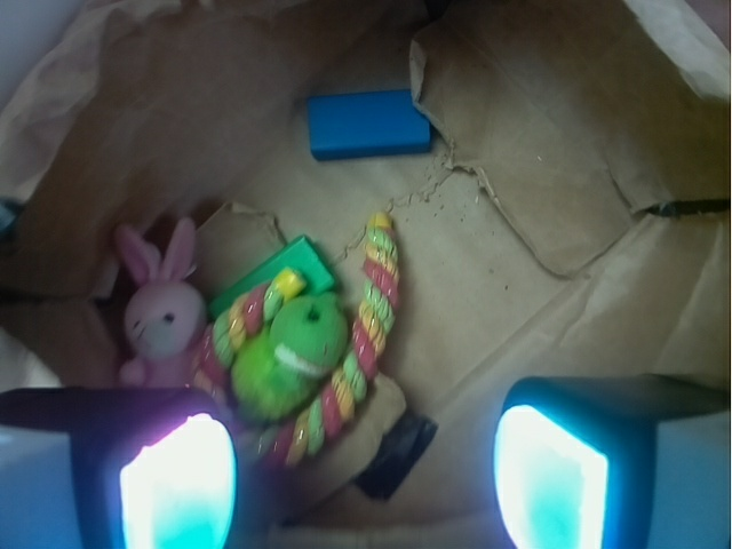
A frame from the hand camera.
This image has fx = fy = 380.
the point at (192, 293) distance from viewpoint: 18.2 cm
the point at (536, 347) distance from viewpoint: 19.1 cm
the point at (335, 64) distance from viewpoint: 20.5 cm
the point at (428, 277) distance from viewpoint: 20.4 cm
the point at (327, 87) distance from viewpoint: 20.7 cm
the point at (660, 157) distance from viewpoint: 16.1 cm
